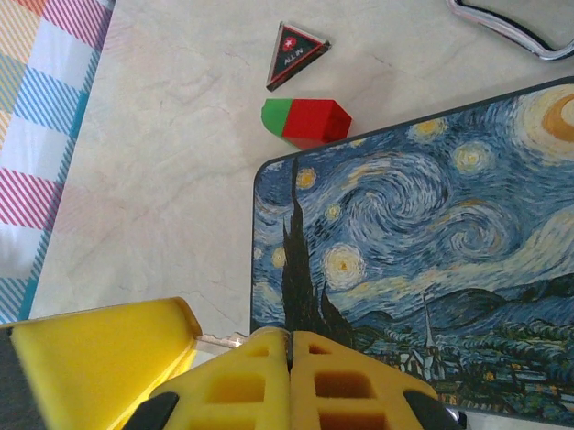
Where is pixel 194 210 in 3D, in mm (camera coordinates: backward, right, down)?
(-373, -96, -5)

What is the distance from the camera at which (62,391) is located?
0.080m

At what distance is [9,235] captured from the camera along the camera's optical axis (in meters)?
0.587

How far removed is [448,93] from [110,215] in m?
0.419

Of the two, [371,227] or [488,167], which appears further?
[371,227]

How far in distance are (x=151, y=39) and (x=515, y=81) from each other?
472 millimetres

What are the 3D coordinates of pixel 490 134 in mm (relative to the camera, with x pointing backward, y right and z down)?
(-154, 87, -35)

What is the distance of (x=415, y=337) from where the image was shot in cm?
15.4

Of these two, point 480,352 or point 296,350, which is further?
point 480,352

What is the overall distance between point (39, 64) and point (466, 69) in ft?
2.204

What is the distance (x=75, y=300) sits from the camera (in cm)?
47.6

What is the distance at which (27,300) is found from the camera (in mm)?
613

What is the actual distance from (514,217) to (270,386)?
125 millimetres

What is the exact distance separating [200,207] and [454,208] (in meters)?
0.267

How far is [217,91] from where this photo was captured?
0.395 m

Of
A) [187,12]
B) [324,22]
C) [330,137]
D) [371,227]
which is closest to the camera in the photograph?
[371,227]

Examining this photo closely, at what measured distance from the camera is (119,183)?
0.474 m

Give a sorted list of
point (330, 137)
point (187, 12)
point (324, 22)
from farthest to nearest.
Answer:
1. point (187, 12)
2. point (324, 22)
3. point (330, 137)

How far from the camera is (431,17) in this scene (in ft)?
0.874

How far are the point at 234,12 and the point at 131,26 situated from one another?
0.813 ft

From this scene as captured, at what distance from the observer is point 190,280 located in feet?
1.162

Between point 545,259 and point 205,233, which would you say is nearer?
point 545,259

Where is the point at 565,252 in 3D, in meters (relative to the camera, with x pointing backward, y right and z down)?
(-0.131, 0.102, 0.014)
